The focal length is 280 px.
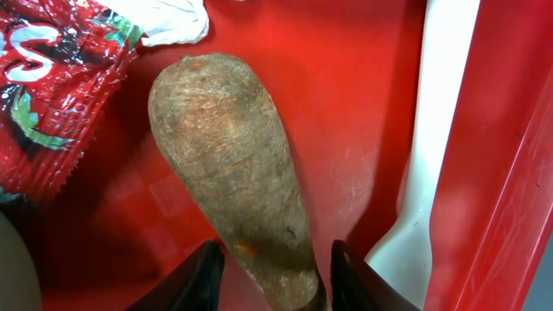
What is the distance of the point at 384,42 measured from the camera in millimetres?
106

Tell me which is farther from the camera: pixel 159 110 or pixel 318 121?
pixel 318 121

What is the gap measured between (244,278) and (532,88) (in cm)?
15.0

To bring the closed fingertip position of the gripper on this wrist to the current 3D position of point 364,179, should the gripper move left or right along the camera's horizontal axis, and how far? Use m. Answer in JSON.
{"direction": "right", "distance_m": 0.035}

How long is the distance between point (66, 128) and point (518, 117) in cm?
17.2

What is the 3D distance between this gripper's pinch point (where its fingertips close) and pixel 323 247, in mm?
22

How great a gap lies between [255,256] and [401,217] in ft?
0.188

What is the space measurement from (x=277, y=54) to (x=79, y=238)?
8.7 centimetres

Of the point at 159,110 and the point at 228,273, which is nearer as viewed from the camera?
the point at 159,110

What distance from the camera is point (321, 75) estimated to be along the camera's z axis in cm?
10.1

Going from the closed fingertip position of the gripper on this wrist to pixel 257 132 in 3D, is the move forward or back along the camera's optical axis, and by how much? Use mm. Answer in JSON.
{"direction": "back", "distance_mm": 17}

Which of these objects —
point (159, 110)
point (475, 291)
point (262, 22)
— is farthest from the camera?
point (475, 291)

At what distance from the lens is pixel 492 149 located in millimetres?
124

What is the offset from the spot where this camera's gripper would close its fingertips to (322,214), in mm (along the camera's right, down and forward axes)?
(18, -12, 11)

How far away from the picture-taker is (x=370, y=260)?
103 mm

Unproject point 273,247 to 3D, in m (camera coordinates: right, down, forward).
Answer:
(-0.001, 0.028, 0.087)

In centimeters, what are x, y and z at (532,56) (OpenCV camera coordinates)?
(11.4, -4.5, 12.4)

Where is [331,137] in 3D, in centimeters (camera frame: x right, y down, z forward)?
(2.0, -0.7, 10.4)

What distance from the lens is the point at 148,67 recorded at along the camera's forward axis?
0.087 metres

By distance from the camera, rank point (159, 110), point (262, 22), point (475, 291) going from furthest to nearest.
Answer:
point (475, 291) → point (262, 22) → point (159, 110)

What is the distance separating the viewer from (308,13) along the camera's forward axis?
0.319ft

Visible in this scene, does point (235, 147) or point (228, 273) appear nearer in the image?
point (235, 147)

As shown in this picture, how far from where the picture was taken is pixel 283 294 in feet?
0.296

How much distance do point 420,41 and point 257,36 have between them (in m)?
0.065

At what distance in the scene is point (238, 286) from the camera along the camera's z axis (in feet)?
0.331

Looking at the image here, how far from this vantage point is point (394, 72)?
108 mm

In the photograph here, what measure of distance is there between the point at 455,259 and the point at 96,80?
0.151 m
